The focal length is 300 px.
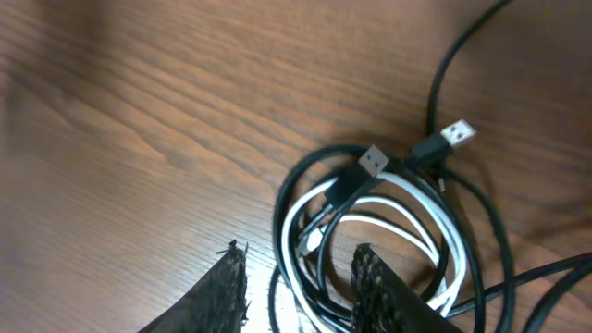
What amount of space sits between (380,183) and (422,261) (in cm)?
5.0

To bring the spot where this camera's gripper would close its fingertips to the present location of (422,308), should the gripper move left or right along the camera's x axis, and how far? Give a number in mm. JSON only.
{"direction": "right", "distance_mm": 25}

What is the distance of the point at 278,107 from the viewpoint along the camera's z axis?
0.196m

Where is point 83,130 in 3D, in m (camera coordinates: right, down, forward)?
(-0.156, -0.025, 0.222)

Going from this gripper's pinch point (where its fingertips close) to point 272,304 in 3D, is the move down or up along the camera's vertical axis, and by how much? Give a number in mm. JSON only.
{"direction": "down", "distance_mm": 52}

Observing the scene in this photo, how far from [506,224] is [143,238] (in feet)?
0.742

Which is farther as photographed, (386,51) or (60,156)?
(60,156)

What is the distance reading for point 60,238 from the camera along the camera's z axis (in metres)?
0.219

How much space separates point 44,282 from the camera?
8.59 inches

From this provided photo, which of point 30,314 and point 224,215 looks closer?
point 224,215

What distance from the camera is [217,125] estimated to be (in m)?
0.203

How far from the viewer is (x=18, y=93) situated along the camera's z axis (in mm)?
236

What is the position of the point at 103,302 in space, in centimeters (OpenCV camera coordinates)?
(-13.3, 9.6, 20.8)

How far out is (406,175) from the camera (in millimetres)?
169

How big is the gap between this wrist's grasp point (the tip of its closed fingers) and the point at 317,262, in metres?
0.089

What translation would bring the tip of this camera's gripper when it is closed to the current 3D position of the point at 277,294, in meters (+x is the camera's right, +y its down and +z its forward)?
(-0.010, 0.046, 0.091)

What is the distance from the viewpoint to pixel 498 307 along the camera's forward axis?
164 millimetres

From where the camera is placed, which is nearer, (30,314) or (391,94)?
(391,94)

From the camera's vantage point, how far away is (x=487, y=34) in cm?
17.6

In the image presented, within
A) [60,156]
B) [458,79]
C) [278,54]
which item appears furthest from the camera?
[60,156]

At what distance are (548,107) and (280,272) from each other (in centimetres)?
18.0

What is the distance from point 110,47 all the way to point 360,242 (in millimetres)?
228

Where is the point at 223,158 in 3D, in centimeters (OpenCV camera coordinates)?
(-4.6, -0.4, 20.0)

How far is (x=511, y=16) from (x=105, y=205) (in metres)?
0.290

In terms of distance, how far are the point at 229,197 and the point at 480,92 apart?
16.5 centimetres

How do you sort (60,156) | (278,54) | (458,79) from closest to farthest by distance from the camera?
(458,79) < (278,54) < (60,156)

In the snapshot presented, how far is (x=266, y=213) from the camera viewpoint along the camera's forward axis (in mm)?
192
